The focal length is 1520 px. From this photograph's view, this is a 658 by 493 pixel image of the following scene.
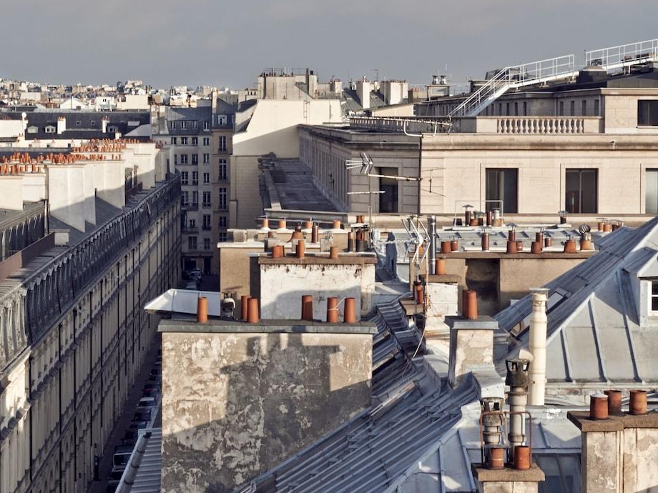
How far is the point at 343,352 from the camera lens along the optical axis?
2301cm

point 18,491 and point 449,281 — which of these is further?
point 18,491

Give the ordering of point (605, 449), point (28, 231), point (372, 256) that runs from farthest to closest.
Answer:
point (28, 231), point (372, 256), point (605, 449)

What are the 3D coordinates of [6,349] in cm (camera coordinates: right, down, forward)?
(-1005, 321, 4725)

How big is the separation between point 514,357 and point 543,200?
94.6 feet

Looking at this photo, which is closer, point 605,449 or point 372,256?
point 605,449

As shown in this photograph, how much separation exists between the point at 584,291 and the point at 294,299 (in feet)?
18.5

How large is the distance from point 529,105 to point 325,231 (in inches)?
982

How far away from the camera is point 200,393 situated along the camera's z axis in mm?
22634

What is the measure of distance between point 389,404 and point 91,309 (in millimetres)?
46066

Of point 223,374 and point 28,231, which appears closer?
point 223,374

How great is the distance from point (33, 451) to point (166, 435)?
31345 millimetres

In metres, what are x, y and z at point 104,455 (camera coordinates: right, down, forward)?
(-10.41, 9.71, 70.77)

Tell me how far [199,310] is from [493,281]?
12551 mm

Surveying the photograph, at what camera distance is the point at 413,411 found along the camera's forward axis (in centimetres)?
2135

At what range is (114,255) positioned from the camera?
7576 centimetres

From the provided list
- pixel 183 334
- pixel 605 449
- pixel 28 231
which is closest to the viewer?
pixel 605 449

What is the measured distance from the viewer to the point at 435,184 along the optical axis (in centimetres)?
4957

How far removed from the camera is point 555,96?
58.0 meters

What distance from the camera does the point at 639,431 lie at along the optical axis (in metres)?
15.9

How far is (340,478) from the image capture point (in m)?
20.2

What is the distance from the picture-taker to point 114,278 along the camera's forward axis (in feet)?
250

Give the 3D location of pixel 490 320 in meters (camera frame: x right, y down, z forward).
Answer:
(2.28, 1.05, 21.94)
